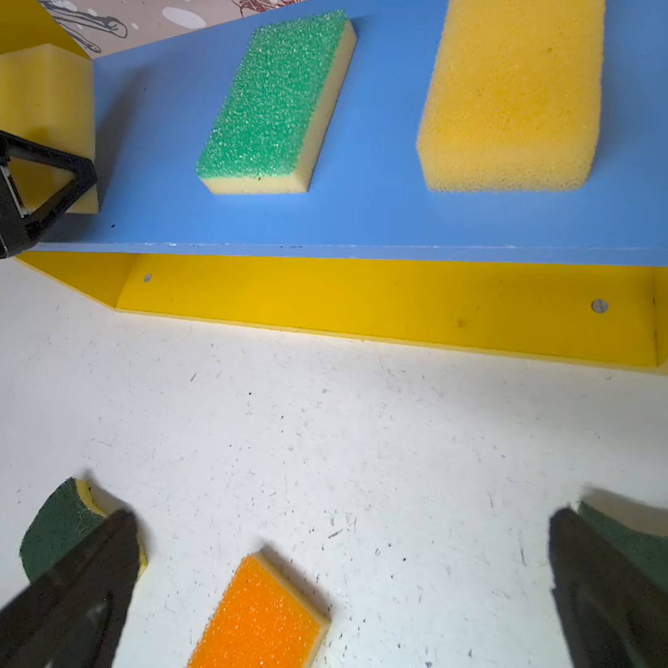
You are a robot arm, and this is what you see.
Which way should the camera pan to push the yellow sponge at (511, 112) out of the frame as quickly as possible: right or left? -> left
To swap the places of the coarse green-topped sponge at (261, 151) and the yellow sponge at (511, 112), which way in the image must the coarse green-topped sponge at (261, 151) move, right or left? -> right
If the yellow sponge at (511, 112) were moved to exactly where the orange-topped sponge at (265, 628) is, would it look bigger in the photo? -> no
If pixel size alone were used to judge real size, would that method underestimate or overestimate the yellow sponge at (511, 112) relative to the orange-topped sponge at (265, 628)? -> overestimate
